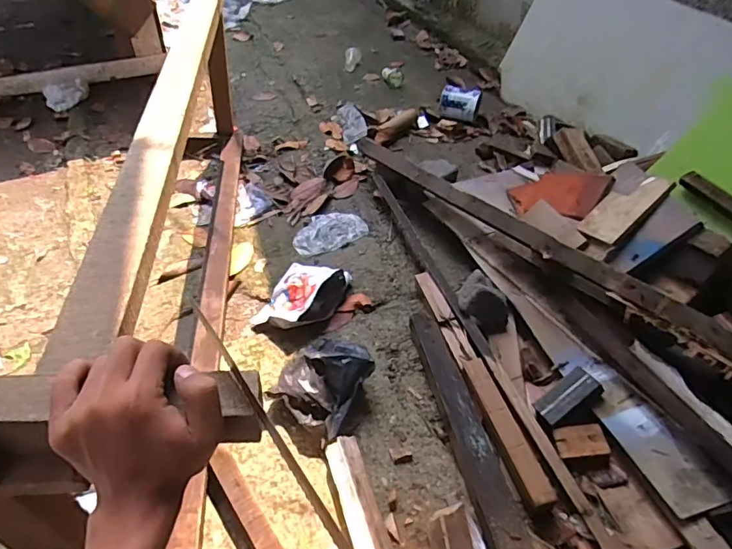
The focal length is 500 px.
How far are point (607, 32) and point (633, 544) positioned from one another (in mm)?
1348

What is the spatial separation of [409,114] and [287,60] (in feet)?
2.458

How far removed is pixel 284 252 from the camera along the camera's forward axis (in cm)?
132.2

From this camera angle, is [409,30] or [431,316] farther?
[409,30]

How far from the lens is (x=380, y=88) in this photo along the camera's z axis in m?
1.955

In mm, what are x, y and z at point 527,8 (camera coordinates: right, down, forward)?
(567, -943, 1815)

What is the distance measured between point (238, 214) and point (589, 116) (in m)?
1.083

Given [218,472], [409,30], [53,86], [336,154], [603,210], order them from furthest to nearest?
[409,30]
[53,86]
[336,154]
[603,210]
[218,472]

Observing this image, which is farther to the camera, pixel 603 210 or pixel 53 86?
pixel 53 86

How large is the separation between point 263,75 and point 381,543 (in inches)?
72.50

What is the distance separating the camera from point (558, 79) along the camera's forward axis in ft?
5.463

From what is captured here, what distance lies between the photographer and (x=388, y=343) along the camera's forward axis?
1129 mm

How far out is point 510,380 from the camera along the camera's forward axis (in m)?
0.997

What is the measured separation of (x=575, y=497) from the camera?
86.6 centimetres

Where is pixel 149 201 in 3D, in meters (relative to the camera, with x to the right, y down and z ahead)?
(-0.257, -0.087, 0.567)

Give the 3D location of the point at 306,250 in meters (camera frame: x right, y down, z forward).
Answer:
(-0.164, -0.066, 1.327)

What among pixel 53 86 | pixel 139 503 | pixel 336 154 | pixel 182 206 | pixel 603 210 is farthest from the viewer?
pixel 53 86

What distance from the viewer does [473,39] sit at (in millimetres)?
2079

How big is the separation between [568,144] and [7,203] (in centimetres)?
167.1

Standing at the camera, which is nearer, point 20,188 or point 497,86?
point 20,188

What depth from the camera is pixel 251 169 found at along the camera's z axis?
155.6cm

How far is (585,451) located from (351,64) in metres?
1.696

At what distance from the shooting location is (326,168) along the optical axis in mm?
1544
